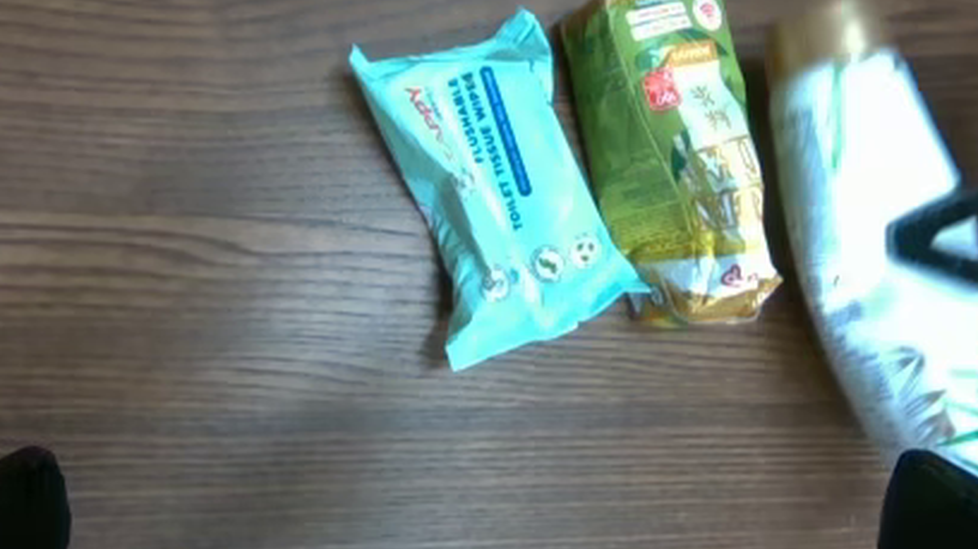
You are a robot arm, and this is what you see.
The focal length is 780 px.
Tell me how much farther the gripper must advance to line up with the teal packet at <461, 99>. Measure in cm. Use a full sentence.
Along the tool axis, the teal packet at <461, 99> sits beyond the tool tip by 20.5 centimetres.
